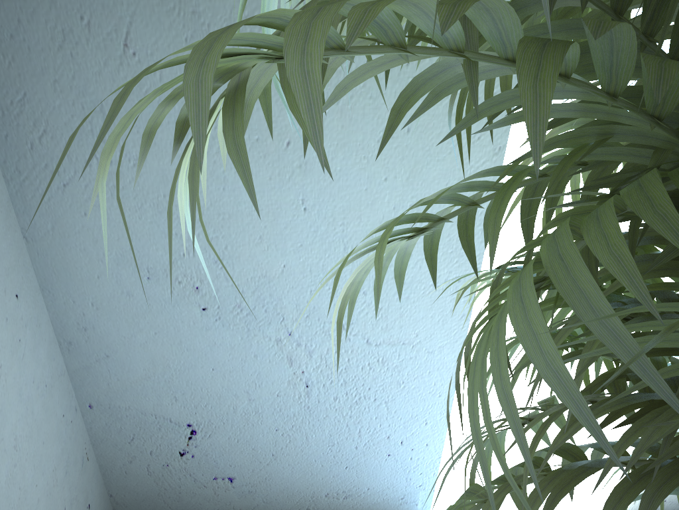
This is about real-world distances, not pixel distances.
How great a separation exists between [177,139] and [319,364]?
4.73ft

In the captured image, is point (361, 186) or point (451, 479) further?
point (451, 479)

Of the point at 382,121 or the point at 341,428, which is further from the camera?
the point at 341,428

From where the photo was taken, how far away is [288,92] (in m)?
0.25

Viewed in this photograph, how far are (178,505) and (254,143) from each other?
1.40m

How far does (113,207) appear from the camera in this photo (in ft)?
4.48

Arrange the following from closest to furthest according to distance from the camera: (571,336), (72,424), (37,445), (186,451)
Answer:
(571,336), (37,445), (72,424), (186,451)

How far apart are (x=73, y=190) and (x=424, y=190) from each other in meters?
0.80

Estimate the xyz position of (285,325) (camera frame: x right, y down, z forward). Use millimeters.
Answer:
(-146, 189, 1585)

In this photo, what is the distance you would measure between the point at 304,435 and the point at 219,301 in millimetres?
582

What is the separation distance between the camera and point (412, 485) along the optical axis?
2.02 metres

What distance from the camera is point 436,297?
154cm

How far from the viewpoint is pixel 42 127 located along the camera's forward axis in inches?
49.2

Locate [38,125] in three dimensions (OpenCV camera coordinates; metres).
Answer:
(-0.64, -0.27, 1.25)

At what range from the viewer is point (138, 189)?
1.34 metres

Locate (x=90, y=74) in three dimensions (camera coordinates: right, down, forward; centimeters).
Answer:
(-50, -36, 119)

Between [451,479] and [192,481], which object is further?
[451,479]

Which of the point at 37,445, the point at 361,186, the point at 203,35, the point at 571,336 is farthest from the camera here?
the point at 37,445

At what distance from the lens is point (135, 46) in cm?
116

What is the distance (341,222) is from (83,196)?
1.96 ft

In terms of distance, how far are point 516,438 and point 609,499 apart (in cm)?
21

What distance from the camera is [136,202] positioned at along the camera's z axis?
1.36 metres

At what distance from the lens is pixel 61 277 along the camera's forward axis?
4.84ft
